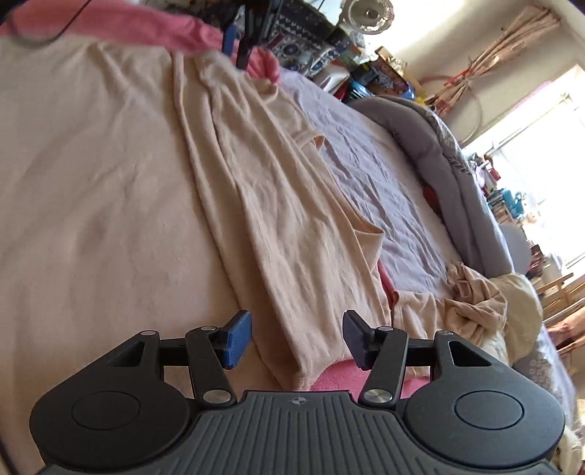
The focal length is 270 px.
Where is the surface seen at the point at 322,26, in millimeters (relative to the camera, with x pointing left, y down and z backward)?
(-120, -1155, -1050)

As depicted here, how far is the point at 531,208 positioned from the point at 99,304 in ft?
10.240

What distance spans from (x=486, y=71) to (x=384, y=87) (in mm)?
1051

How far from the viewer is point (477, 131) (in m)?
1.779

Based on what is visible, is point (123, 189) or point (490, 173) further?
point (490, 173)

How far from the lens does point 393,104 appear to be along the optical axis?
0.819 m

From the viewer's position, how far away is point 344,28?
105.9cm

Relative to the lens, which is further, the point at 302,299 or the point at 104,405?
the point at 302,299

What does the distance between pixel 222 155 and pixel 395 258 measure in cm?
30.0

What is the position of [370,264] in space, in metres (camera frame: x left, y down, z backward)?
(-0.079, 0.014, -0.293)

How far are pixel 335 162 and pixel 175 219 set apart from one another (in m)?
0.312

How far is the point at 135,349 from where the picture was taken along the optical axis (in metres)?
0.075

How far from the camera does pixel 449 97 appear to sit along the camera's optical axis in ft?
5.876

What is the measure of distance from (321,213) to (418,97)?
1.971m

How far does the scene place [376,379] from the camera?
0.063 meters

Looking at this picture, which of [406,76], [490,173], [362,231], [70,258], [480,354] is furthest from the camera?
[490,173]

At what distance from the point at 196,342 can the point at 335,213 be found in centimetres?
23.8

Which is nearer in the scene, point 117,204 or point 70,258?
point 70,258

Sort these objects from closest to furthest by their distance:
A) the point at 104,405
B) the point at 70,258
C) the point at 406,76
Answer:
the point at 104,405, the point at 70,258, the point at 406,76

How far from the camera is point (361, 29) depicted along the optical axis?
1025 mm

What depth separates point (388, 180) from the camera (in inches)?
22.73

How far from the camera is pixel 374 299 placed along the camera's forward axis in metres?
0.271

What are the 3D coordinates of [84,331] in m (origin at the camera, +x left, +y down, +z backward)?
(0.107, 0.040, -0.102)
